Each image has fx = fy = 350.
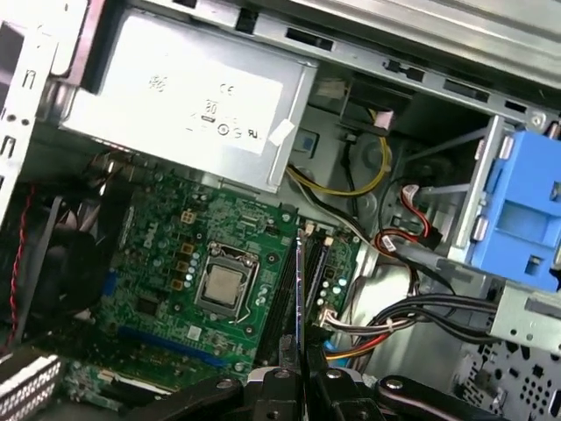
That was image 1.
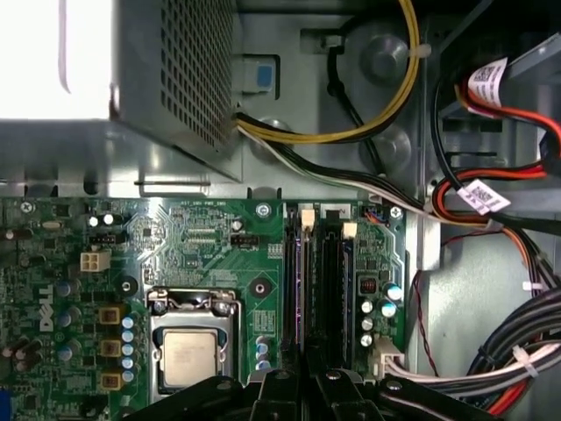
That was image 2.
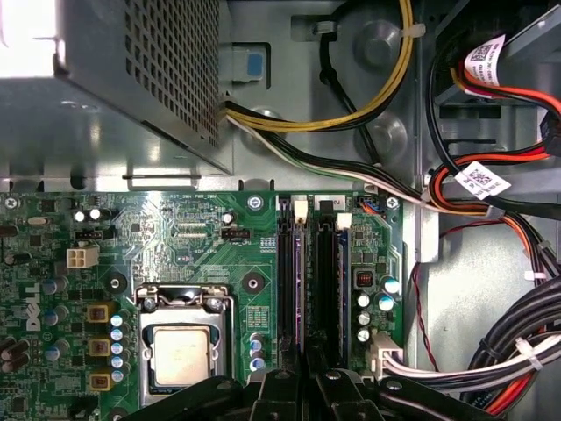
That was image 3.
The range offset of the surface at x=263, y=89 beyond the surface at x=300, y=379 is 8.7 centimeters.
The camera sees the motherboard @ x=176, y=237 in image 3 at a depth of 18.7 centimeters.
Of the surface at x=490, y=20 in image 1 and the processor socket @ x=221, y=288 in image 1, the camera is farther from the processor socket @ x=221, y=288 in image 1.
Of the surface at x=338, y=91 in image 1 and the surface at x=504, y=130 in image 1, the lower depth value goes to the surface at x=504, y=130 in image 1.
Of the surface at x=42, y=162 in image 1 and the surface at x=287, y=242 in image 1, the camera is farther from the surface at x=287, y=242 in image 1.
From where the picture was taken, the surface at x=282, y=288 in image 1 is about 33.9 centimeters away.
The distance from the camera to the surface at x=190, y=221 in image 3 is 18.7 centimeters.
